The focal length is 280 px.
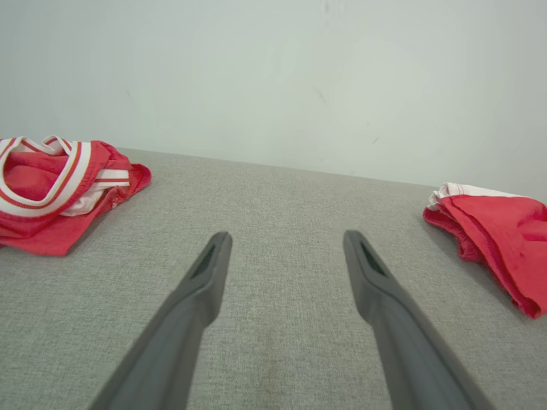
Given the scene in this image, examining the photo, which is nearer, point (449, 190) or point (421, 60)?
point (449, 190)

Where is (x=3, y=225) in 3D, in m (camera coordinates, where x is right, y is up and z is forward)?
(-0.199, -0.015, 0.203)

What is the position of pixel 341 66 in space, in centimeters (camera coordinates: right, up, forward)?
(14.4, 29.7, 59.0)

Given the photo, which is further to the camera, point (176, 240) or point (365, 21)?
point (365, 21)

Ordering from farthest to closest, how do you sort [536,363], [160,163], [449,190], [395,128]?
[395,128], [160,163], [449,190], [536,363]

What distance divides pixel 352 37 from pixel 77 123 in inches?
25.26

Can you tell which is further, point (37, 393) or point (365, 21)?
point (365, 21)

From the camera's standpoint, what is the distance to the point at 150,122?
0.65 metres

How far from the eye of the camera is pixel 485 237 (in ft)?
0.84

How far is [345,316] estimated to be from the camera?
0.20m

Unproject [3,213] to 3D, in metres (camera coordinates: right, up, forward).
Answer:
(-0.196, -0.006, 0.200)

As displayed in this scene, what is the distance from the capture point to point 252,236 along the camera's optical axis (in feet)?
0.86

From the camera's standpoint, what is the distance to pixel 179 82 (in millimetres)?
600

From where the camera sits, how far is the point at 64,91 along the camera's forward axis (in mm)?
606

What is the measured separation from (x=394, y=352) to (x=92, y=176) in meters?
0.27

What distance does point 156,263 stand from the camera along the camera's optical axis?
0.727ft

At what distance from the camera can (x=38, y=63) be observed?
57.3cm

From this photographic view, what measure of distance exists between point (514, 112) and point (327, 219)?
0.67 m

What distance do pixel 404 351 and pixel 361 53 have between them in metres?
0.64

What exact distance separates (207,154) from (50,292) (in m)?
0.53

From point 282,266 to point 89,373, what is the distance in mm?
143

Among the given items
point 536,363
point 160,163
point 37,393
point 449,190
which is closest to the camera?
point 37,393

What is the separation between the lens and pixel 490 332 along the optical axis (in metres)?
0.21
